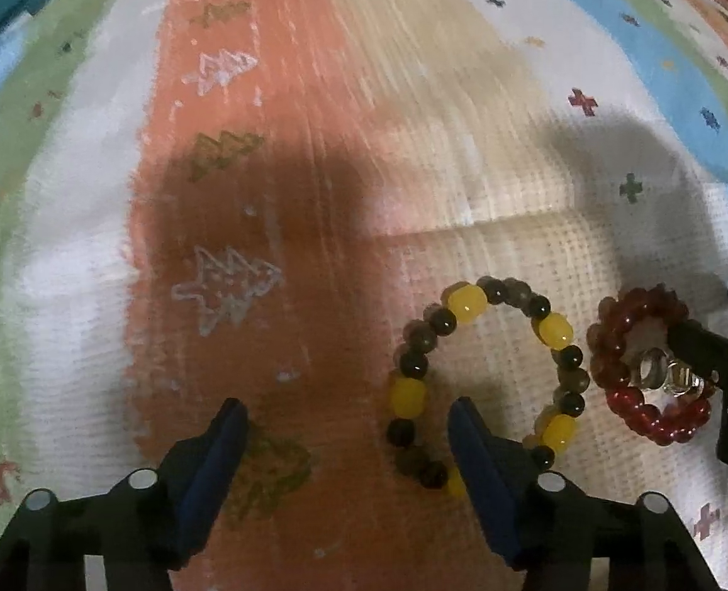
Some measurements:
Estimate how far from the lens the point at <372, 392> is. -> The camera is separated from the point at <372, 392> by 5.0in.
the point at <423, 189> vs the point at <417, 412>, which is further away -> Of the point at <423, 189> and the point at <417, 412>, the one sitting further away is the point at <423, 189>.
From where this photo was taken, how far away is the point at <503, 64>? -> Looking through the camera, the point at <503, 64> is about 7.1in away.
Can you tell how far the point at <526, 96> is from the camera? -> The range from the camera to the point at <526, 96> is 6.7in.
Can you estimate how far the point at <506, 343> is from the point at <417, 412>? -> The 3D distance between the point at <417, 412> and the point at <506, 343> comes to 1.6in.
